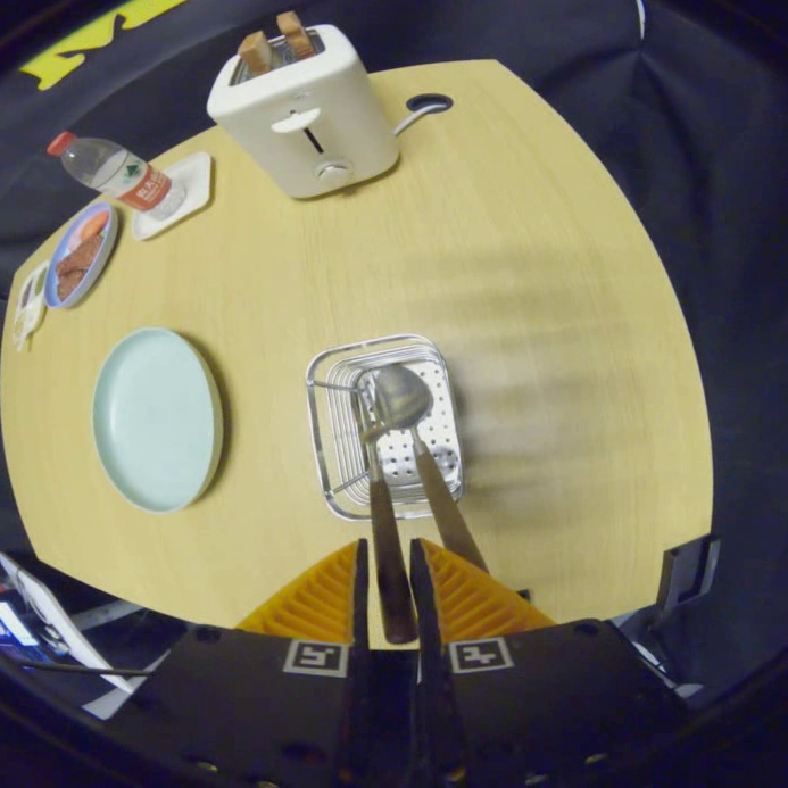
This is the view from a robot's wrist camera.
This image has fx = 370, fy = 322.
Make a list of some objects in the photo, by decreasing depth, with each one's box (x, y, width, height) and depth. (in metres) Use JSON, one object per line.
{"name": "white square tray", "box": [130, 152, 83, 88], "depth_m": 0.362}
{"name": "light green plate", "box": [93, 327, 130, 186], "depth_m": 0.327}
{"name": "metal wire basket", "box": [306, 334, 157, 187], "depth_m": 0.293}

